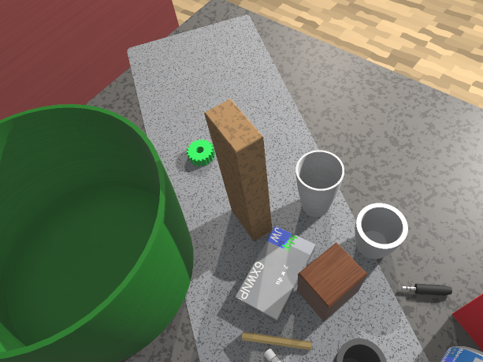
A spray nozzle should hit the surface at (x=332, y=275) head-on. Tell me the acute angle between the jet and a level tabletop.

90°.

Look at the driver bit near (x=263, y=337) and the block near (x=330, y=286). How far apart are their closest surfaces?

2 cm.

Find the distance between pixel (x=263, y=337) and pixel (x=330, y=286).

9 cm.

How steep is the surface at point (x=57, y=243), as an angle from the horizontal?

0°.

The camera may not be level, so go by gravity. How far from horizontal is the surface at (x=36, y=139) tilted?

88°.

